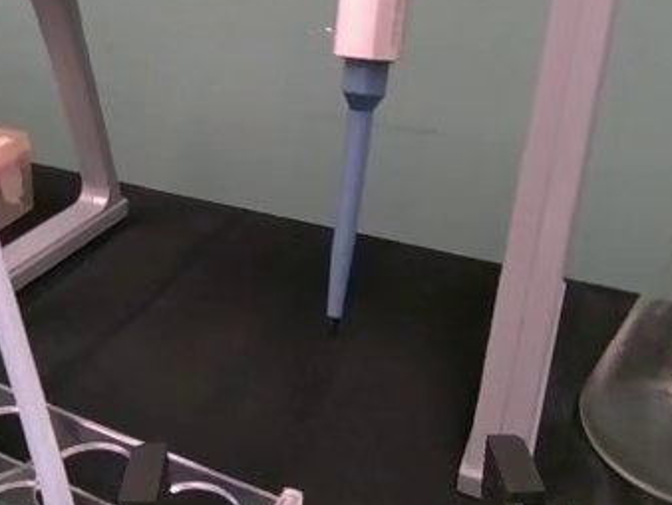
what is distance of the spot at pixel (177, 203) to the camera I'd estimate 540 mm.
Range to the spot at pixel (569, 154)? 281 mm or so.
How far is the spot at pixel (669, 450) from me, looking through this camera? Depth: 319 mm.
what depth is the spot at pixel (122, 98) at 874 mm.
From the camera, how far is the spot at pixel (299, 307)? Around 441 mm.
